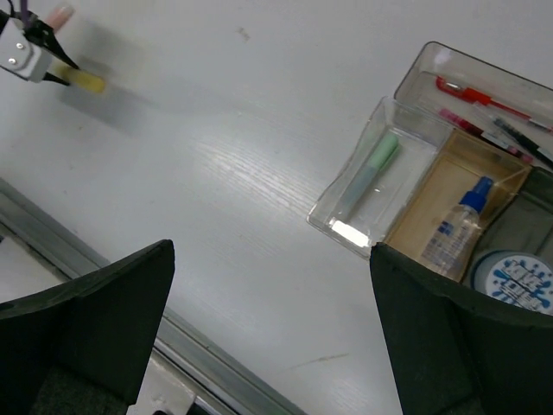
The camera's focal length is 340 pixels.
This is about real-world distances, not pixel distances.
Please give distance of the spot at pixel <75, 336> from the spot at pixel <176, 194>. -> That's roughly 41.4 cm.
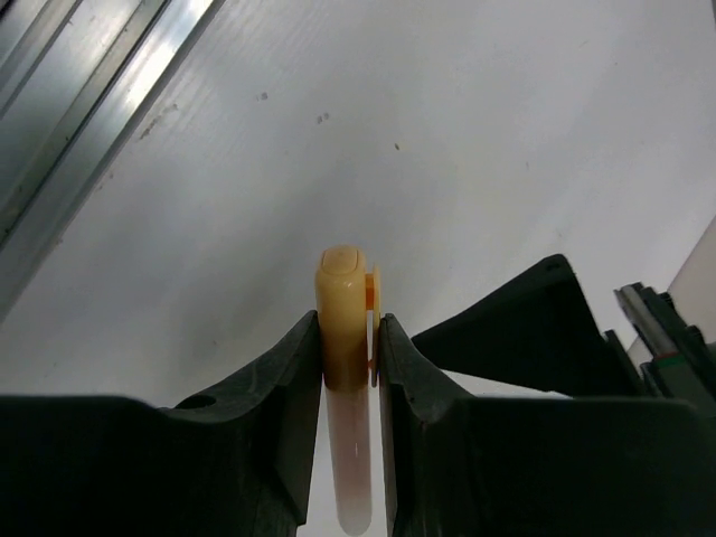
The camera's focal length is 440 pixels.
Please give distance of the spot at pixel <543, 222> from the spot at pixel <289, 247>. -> That's roughly 27.3 cm.
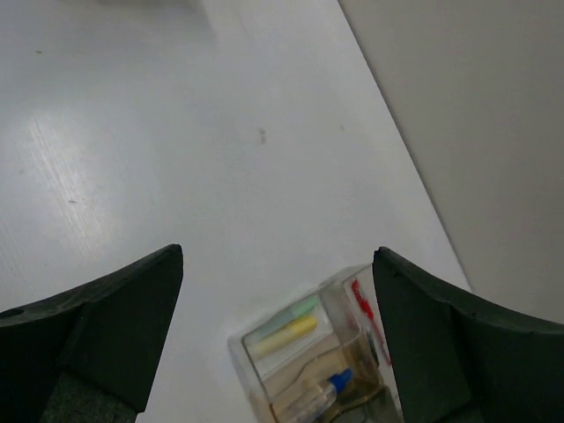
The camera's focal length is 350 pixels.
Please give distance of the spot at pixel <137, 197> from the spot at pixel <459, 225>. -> That's roughly 59.0 cm.
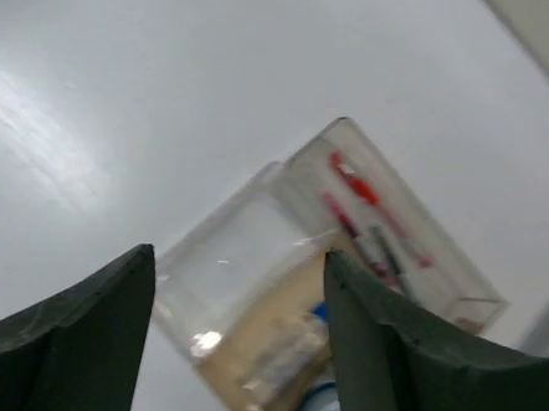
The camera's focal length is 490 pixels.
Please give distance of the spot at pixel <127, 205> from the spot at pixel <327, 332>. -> That's roughly 21.1 cm.
